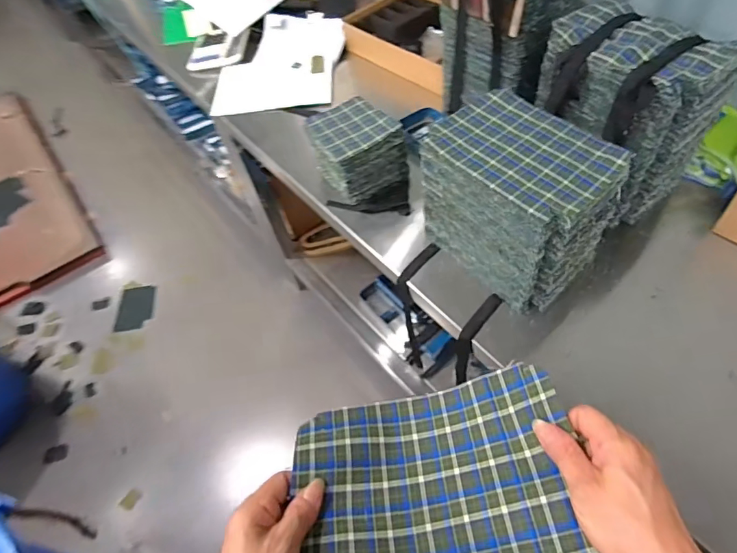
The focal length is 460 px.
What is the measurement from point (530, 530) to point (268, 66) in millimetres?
1230

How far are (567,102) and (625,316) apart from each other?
37.0 cm

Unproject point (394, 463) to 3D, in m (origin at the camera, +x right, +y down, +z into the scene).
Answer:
(0.026, 0.170, 0.431)

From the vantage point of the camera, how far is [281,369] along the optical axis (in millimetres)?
1814

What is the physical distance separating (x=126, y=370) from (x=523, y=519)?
164.5 centimetres

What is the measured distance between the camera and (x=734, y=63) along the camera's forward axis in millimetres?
600

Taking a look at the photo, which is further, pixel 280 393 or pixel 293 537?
pixel 280 393

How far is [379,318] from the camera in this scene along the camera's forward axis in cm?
147.0

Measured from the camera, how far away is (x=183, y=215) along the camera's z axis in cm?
229.5

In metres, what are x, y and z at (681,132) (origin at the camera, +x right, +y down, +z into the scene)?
(0.476, -0.219, 0.639)

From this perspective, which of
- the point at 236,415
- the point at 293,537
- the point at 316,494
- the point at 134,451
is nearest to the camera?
the point at 293,537

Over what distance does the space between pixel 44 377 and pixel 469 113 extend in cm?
178.9

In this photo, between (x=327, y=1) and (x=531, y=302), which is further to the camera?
(x=327, y=1)

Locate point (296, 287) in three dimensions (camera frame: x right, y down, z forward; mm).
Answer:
(-280, 36, 1855)

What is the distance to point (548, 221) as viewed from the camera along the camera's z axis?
0.56m

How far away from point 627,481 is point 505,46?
2.496ft

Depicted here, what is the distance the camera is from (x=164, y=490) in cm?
152.7

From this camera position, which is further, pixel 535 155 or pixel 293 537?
pixel 535 155

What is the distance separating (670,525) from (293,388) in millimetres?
1600

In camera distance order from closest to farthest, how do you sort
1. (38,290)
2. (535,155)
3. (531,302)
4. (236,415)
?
(535,155), (531,302), (236,415), (38,290)

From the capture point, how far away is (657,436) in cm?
65.9

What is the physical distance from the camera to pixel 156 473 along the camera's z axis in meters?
1.54

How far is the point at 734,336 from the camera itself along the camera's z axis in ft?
2.52
